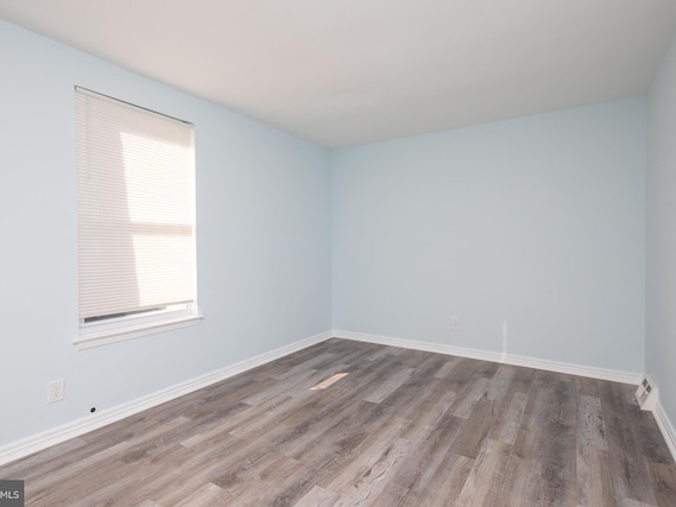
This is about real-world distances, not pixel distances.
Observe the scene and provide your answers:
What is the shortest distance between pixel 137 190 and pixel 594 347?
4.13 metres

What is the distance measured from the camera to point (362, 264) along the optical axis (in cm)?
481

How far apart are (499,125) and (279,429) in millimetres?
3516

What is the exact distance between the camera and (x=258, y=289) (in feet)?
12.5

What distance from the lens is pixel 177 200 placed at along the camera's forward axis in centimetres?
304

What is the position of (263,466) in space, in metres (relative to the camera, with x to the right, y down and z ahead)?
(-0.42, 1.18, 2.06)

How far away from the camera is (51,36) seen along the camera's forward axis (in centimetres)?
219

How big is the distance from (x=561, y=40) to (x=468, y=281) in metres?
2.37

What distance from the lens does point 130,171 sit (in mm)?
2685

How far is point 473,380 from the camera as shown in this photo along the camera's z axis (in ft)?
11.2

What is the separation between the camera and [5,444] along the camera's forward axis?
2.02 m

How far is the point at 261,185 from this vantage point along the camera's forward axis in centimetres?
385

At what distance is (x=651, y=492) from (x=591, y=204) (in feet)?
7.87

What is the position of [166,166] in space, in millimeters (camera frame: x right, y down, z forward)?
(-1374, -694, 2950)

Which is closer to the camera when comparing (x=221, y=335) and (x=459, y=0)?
(x=459, y=0)

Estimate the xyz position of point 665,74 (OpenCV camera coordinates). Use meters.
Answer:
(2.17, -1.19, 2.59)

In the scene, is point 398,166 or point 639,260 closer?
point 639,260

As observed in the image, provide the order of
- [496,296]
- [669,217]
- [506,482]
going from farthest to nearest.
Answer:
[496,296] > [669,217] > [506,482]

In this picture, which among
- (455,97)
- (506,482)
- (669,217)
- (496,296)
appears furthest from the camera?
(496,296)

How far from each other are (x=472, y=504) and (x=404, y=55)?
2.61m

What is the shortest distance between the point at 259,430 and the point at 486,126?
3.58 metres

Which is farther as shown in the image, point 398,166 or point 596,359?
point 398,166

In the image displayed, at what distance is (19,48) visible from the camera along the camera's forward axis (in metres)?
2.09
